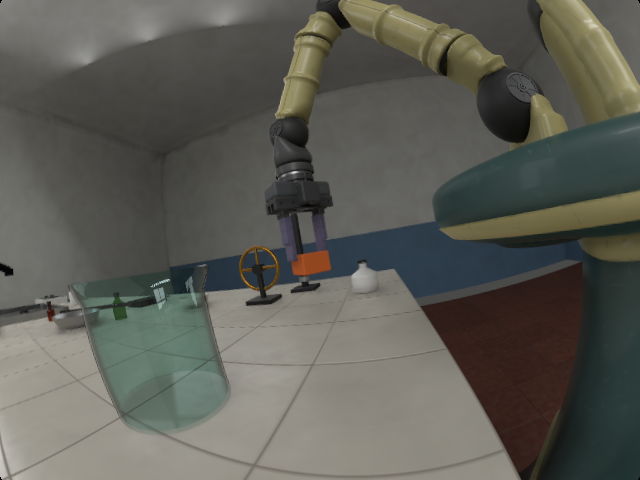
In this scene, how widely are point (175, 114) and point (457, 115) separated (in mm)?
5254

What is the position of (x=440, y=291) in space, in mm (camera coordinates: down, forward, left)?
(855, 3579, -1999)

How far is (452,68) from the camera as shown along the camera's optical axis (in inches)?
10.37

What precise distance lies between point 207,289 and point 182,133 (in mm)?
3418

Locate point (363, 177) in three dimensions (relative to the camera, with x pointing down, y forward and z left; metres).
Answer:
(-1.045, 3.879, -0.728)

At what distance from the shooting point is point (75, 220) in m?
2.567

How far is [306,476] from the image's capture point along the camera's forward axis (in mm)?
131

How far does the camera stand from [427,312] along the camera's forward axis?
2.863 metres

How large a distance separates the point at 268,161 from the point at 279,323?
13.426 feet

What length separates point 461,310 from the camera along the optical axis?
2.578 m

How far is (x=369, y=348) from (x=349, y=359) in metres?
0.048

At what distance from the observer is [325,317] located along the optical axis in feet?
2.063

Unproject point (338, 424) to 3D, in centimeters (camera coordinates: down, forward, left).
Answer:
(19.5, 20.1, -2.0)

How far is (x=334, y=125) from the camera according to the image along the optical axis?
3980mm

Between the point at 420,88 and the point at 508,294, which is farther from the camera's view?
the point at 420,88

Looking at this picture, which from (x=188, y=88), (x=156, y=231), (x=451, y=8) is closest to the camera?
(x=451, y=8)

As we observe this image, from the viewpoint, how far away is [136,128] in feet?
11.300

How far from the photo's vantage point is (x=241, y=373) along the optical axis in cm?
34.7

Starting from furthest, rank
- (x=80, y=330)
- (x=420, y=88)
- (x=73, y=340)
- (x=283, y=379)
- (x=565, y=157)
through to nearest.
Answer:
1. (x=420, y=88)
2. (x=80, y=330)
3. (x=73, y=340)
4. (x=283, y=379)
5. (x=565, y=157)

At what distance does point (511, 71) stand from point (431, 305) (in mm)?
3412

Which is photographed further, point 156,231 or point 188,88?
point 156,231

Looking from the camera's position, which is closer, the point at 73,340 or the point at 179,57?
the point at 73,340

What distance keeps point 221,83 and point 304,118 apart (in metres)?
3.941
